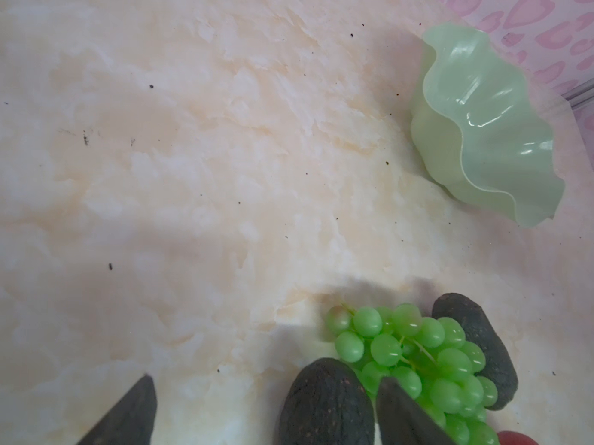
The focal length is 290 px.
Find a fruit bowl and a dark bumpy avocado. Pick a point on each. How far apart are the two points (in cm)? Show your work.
Fruit bowl: at (482, 137), depth ~ 38.2 cm
Dark bumpy avocado: at (453, 305), depth ~ 23.9 cm
Difference in the image plane ~ 21.7 cm
Depth difference = 38.2 - 23.9 = 14.3 cm
Total distance = sqrt(difference in the image plane**2 + depth difference**2) = sqrt(21.7**2 + 14.3**2) = 26.0 cm
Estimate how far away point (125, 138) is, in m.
0.19
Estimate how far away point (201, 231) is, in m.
0.20
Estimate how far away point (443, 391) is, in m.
0.18
